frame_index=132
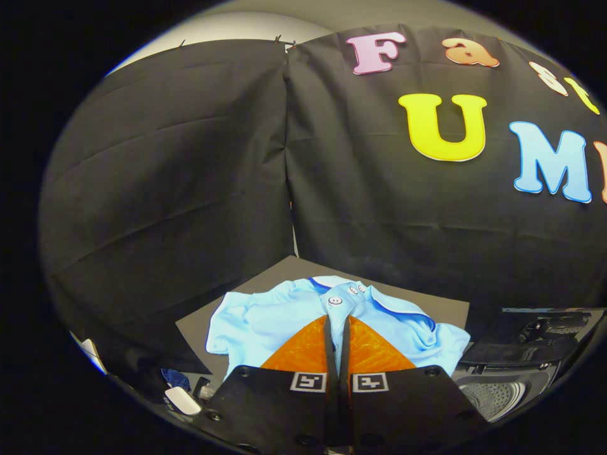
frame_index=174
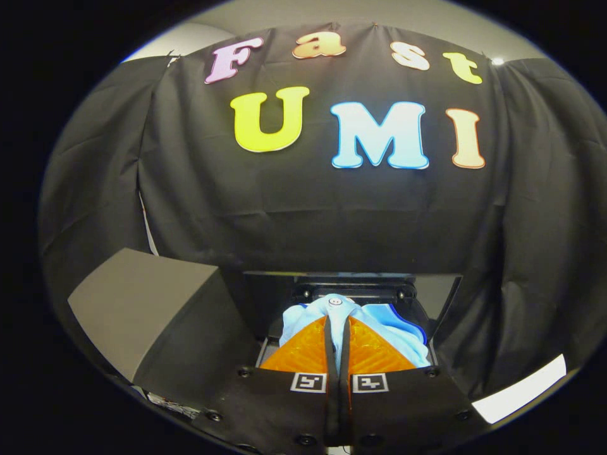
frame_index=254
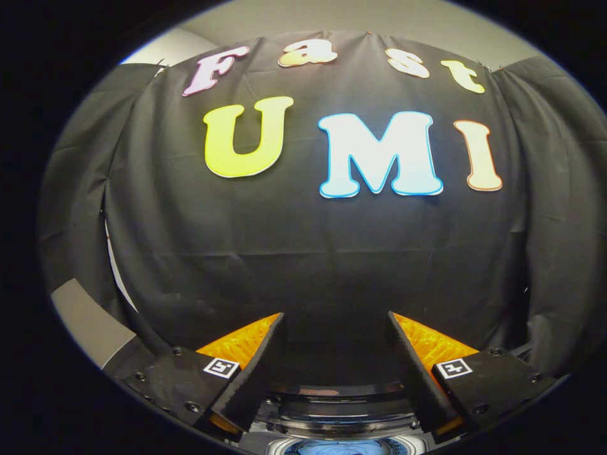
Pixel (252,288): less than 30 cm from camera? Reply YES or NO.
NO.
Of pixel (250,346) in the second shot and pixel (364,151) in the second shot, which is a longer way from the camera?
Pixel (364,151) in the second shot.
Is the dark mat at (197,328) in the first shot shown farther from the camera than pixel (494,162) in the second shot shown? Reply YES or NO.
NO.
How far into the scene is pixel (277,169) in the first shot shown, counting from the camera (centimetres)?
Around 84.0 cm.
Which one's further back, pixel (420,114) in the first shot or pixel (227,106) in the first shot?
Pixel (227,106) in the first shot.
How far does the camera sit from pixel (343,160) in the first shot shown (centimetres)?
Around 74.5 cm.
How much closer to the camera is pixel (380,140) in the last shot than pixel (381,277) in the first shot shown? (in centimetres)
33.6 cm.
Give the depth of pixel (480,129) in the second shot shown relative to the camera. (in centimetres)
Around 50.3 cm.
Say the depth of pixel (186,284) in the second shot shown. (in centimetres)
Around 30.2 cm.
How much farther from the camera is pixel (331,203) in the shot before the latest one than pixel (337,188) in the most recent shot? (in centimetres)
20.7 cm.
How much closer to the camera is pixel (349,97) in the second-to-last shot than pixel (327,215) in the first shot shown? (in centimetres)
22.7 cm.
